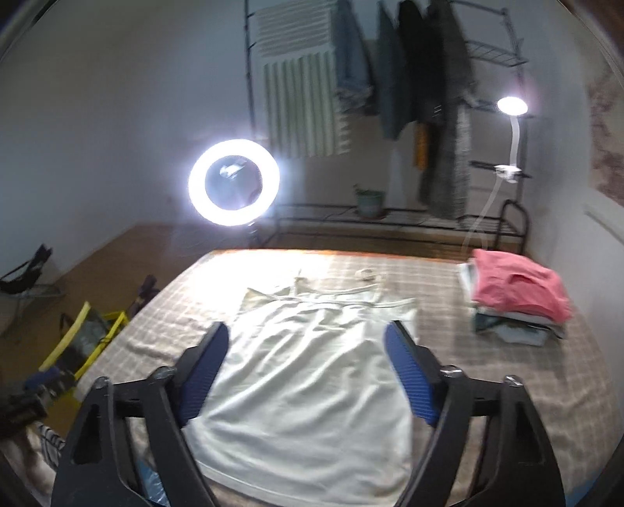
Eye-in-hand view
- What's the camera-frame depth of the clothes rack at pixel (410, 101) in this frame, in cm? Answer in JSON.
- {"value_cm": 70}
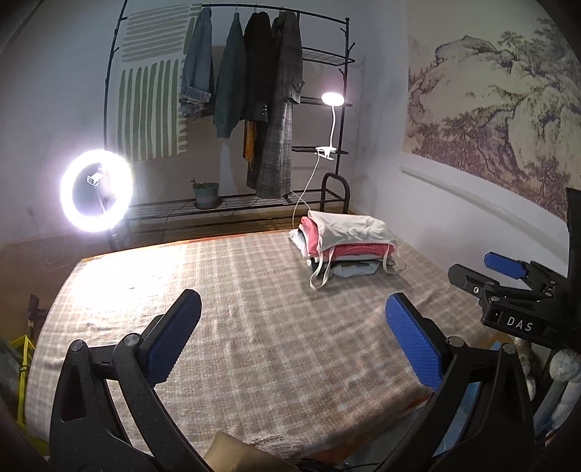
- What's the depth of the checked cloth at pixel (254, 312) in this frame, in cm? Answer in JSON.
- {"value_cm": 44}
